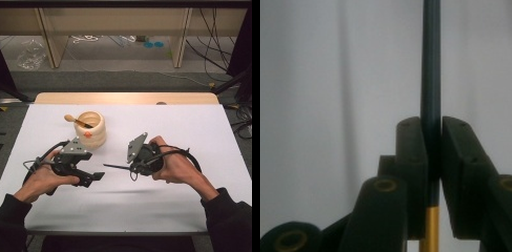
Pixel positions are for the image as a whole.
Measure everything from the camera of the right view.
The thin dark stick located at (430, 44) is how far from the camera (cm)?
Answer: approximately 9.2 centimeters
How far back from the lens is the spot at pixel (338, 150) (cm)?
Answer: approximately 18.8 centimeters
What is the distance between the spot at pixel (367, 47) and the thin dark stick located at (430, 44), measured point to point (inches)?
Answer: approximately 4.5 inches
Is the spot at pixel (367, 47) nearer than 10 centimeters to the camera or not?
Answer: no
